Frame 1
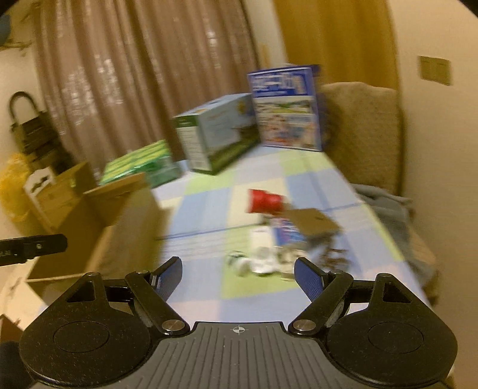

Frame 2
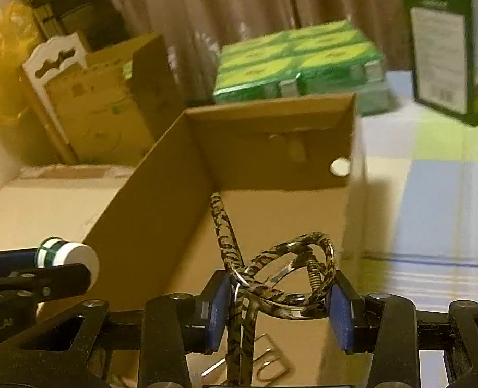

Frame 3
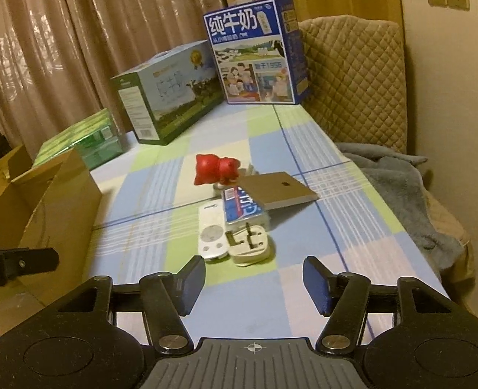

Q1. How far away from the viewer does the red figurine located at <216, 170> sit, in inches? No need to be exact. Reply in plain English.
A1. Roughly 17 inches.

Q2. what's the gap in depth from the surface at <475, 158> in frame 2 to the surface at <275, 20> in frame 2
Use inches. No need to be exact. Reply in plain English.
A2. Depth difference is 44 inches.

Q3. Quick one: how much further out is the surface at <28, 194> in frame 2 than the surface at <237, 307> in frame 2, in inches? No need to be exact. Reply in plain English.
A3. 49 inches farther.

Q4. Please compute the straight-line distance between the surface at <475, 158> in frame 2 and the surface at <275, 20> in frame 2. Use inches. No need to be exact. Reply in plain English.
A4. Roughly 52 inches.

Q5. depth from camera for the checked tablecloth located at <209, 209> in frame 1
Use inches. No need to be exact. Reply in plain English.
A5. 22 inches.

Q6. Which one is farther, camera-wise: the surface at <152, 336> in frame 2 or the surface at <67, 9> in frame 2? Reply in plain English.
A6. I think the surface at <67, 9> in frame 2.

